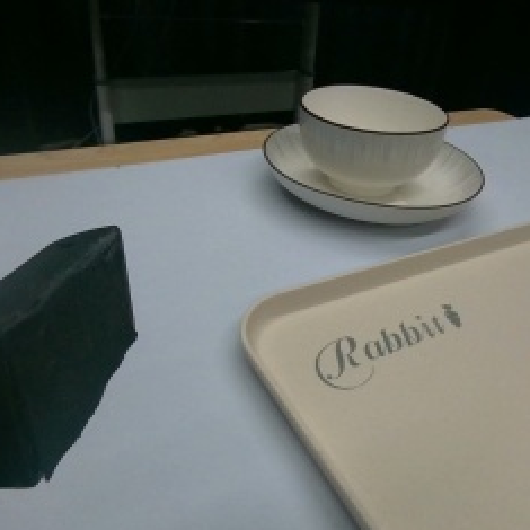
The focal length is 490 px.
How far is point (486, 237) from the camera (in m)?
0.346
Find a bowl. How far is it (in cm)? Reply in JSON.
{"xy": [377, 111], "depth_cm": 42.3}
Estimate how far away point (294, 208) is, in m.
0.384
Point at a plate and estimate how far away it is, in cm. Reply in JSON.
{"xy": [447, 186], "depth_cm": 42.3}
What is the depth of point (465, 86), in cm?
143.1
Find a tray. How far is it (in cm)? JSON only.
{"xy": [470, 445], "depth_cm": 21.3}
